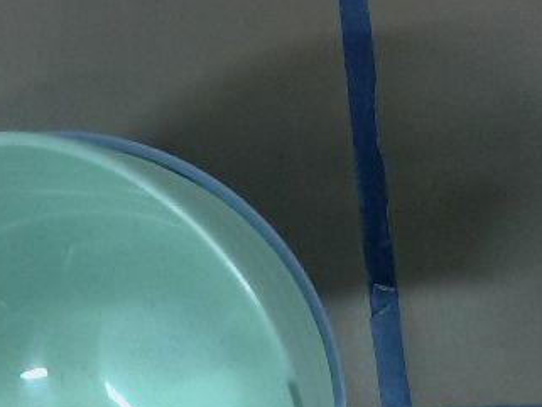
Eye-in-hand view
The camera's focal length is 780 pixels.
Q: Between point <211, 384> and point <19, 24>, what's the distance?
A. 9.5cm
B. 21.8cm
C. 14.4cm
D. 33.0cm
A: C. 14.4cm
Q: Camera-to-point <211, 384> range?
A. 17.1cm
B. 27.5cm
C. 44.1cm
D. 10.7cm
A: B. 27.5cm
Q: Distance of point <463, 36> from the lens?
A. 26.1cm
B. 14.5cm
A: A. 26.1cm
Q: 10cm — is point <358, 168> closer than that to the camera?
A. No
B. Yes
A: A. No
